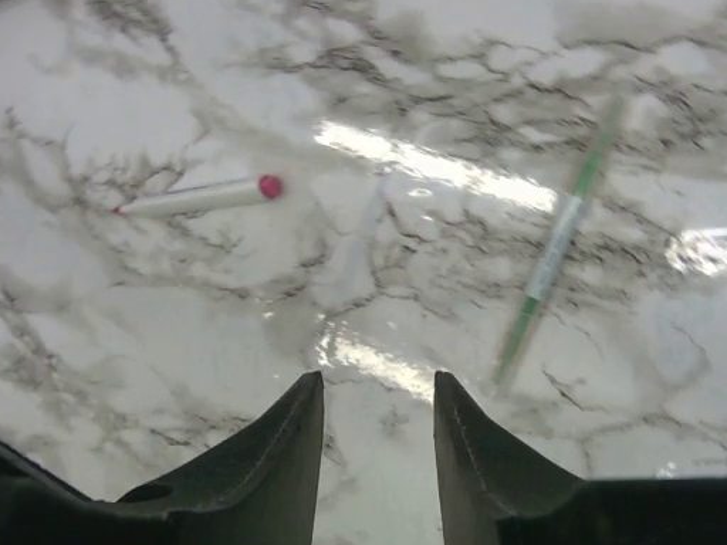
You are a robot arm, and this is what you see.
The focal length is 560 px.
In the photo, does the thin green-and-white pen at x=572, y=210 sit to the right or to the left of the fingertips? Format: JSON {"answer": "right"}
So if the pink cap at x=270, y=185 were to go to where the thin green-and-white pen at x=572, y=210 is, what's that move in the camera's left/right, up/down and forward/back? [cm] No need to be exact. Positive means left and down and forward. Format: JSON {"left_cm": -15, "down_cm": 2, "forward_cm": -4}
